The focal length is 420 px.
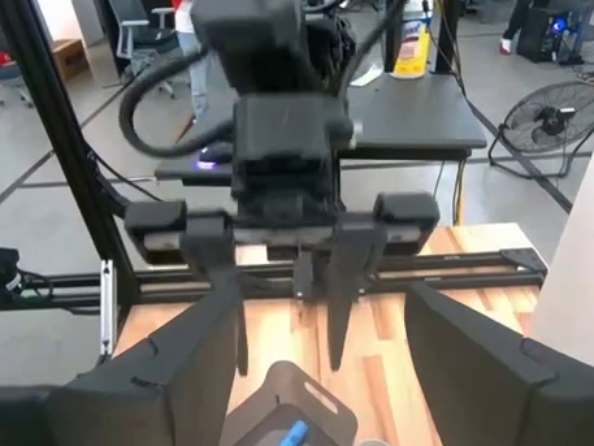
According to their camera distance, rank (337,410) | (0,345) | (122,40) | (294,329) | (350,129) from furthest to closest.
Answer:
1. (122,40)
2. (0,345)
3. (294,329)
4. (337,410)
5. (350,129)

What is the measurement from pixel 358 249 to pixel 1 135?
14.828 feet

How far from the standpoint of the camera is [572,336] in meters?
0.35

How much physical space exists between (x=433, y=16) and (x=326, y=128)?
3.910 feet

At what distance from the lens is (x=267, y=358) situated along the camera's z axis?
25.45 inches

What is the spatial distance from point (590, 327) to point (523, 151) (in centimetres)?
282.0

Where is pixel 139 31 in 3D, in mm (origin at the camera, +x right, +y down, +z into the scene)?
(-1664, -2018, 4424)

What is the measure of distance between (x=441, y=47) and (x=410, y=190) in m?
1.40

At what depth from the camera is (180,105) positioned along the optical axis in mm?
4070

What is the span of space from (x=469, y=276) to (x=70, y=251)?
213.1 cm

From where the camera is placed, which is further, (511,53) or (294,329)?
(511,53)

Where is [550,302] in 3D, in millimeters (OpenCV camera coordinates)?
(227, 71, 380)

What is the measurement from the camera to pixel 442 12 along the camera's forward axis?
119.8 centimetres

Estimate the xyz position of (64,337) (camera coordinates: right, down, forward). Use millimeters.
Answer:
(-999, 491, 1765)

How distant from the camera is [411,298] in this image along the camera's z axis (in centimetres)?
10.4

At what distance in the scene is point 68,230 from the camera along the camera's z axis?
7.898 feet

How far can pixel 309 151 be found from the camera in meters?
0.22

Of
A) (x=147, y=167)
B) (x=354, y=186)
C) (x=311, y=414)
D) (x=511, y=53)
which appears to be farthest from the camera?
(x=511, y=53)

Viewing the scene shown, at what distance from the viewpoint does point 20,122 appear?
4.02 meters

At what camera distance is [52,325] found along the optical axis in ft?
5.99

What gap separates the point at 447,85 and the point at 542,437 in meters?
1.29

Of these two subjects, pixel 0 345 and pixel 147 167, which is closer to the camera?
pixel 0 345
